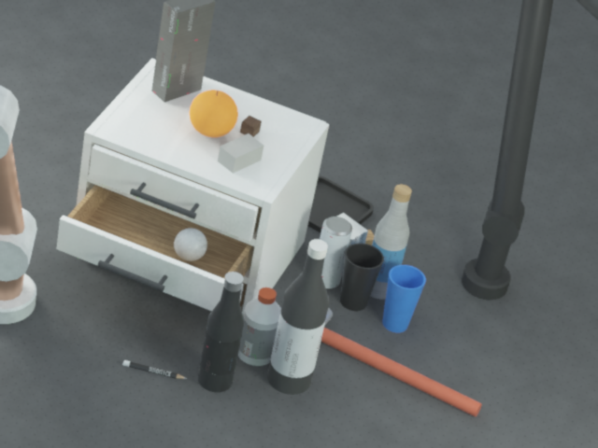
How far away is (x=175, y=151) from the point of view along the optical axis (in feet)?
10.795

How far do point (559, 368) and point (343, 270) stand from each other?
0.422m

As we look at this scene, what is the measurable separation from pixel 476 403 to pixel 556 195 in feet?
2.253

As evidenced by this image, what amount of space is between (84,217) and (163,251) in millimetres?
151

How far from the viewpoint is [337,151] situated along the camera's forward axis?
12.567ft

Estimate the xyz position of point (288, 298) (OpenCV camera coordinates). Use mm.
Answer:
(-18, 122, 3167)

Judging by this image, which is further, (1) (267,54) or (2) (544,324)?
(1) (267,54)

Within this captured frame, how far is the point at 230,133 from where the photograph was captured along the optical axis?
3.357 meters

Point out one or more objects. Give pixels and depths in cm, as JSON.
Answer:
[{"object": "cup", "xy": [402, 297], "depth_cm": 337.6}, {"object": "cube", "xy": [250, 126], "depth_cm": 334.1}]

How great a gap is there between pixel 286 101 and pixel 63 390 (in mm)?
983

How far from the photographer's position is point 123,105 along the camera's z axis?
3368mm

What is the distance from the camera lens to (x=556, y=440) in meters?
3.291

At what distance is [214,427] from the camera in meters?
3.181

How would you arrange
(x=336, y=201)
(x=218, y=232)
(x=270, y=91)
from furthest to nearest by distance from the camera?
(x=270, y=91) > (x=336, y=201) > (x=218, y=232)

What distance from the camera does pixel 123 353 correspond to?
328.3 centimetres

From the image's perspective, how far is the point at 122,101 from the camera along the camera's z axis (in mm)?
3378

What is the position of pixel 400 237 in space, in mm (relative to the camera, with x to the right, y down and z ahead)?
(180, 24, 3417)

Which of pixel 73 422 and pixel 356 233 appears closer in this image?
pixel 73 422
